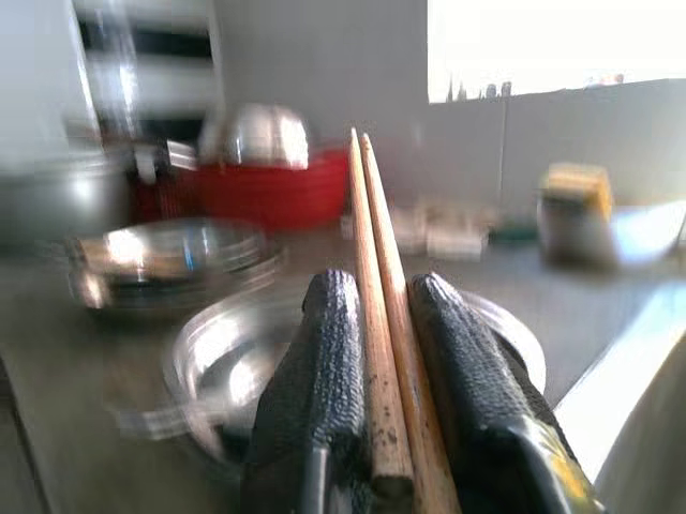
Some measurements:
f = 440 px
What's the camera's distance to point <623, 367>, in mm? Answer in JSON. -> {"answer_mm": 271}
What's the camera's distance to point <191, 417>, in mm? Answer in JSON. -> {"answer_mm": 190}
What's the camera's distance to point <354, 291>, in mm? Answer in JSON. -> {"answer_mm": 91}
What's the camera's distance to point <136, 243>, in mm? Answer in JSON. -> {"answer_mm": 430}
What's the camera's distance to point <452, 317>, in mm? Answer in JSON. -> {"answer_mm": 75}
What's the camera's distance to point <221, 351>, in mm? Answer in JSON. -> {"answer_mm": 248}
